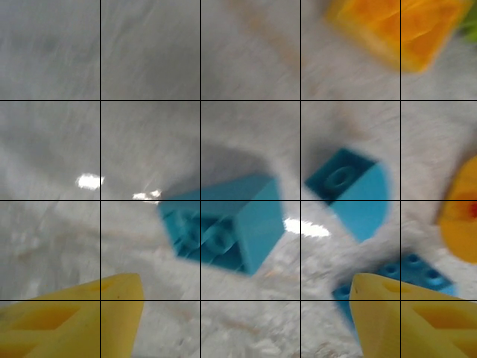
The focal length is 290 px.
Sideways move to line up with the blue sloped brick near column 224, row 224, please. Left 0.9cm.
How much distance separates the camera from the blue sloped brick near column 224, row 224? 12.6cm.
